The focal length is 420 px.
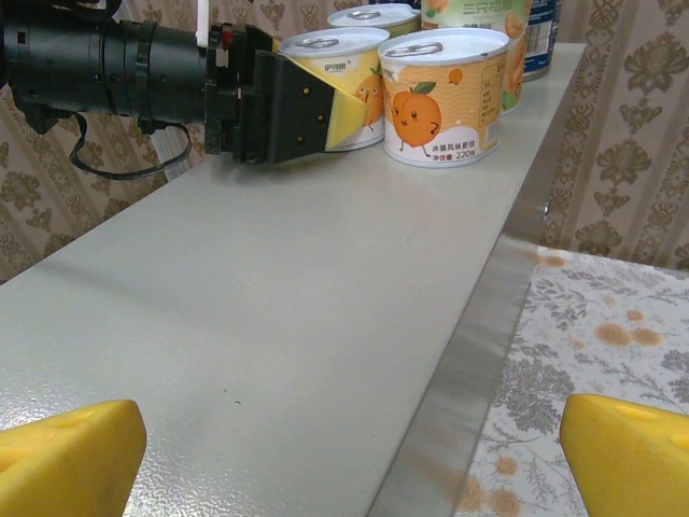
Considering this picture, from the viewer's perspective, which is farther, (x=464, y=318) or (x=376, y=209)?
(x=376, y=209)

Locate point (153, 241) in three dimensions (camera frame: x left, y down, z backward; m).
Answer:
(0.104, -0.009, -0.223)

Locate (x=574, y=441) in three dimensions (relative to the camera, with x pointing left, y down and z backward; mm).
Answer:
(-49, 39, -89)

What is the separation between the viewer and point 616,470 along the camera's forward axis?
2.99 inches

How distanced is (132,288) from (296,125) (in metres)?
0.13

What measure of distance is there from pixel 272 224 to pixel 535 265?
1.903 feet

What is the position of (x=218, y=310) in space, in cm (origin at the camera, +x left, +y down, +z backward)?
(5.5, 2.2, -17.7)

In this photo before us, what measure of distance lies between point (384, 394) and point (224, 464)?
5.3 cm

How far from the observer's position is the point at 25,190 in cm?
76.0

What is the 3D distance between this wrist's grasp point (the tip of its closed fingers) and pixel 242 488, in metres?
0.05

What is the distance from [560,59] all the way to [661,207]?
368 millimetres

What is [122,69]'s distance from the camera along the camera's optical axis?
234mm

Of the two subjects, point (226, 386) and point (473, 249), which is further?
point (473, 249)

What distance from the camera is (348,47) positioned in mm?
255

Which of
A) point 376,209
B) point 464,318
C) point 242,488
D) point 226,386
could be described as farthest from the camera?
point 376,209

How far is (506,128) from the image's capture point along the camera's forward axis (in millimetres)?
286

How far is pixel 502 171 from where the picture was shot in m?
0.24

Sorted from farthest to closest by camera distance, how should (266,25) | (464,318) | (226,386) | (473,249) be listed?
(266,25) > (473,249) > (464,318) > (226,386)

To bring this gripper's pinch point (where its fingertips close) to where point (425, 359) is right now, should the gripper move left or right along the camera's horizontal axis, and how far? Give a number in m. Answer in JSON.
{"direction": "right", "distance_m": 0.026}

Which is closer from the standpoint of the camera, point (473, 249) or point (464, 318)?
point (464, 318)

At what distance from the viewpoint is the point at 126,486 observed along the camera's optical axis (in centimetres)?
8.8

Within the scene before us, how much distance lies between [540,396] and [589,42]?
0.46 m

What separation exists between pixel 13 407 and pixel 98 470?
0.10 metres

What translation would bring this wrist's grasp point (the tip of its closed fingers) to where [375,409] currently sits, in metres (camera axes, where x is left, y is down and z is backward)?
(-0.008, 0.013, -0.040)

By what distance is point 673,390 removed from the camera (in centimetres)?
49.6

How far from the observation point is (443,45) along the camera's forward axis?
0.25 m

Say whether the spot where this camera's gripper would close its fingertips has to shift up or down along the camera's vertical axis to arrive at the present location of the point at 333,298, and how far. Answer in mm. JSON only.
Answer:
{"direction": "up", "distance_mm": 19}
